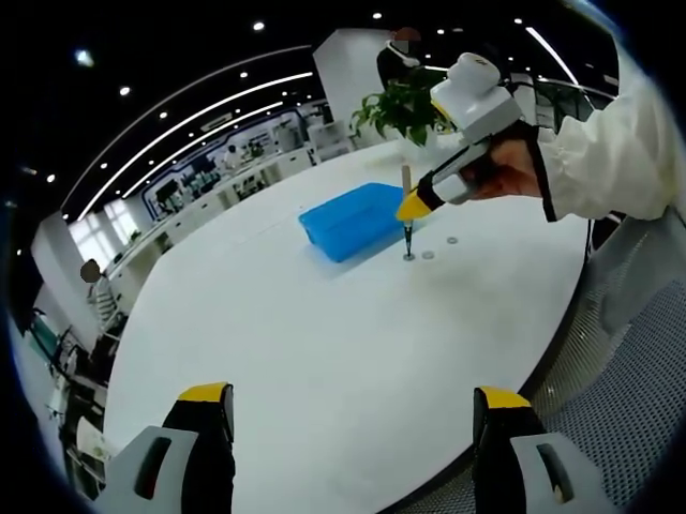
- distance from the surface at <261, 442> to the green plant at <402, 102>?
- around 78.4 centimetres
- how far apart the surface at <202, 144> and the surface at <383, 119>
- around 512.1 centimetres
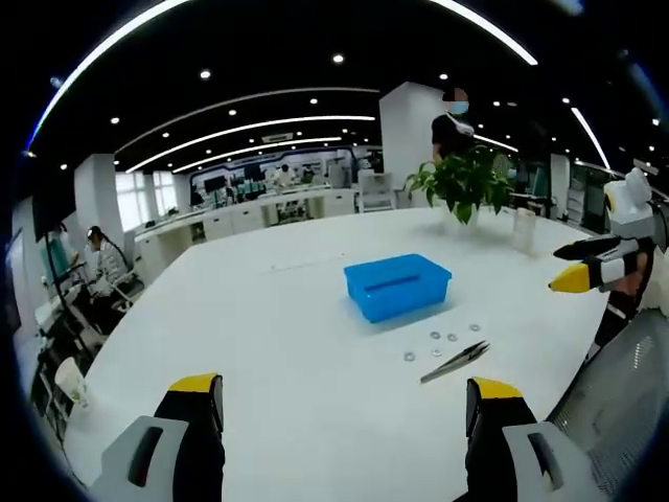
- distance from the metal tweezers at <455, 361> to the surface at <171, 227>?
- around 330.3 centimetres
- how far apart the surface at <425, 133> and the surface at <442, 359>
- around 298.6 centimetres
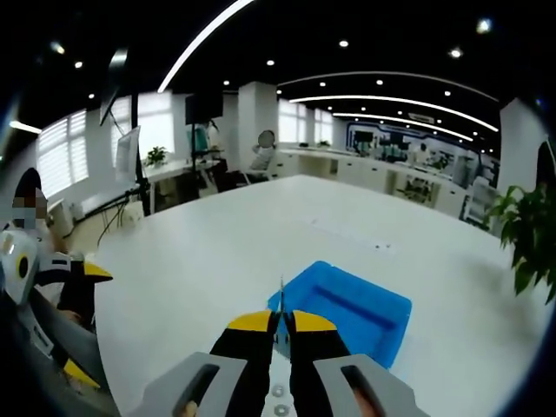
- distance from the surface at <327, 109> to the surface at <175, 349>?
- around 630.3 centimetres
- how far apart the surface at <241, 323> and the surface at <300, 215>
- around 50.7 centimetres
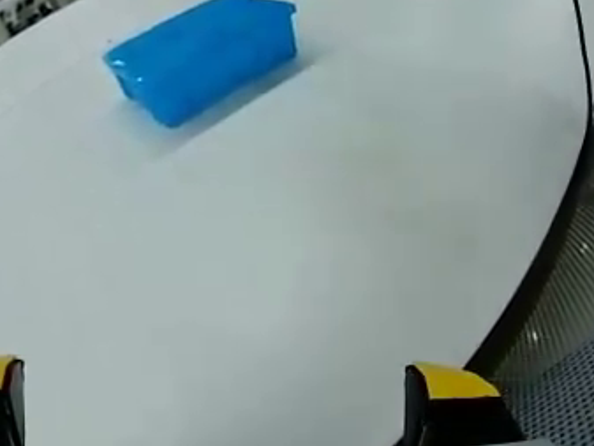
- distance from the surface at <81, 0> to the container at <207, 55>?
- around 82.2 centimetres
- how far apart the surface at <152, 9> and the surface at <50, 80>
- around 22.8 centimetres
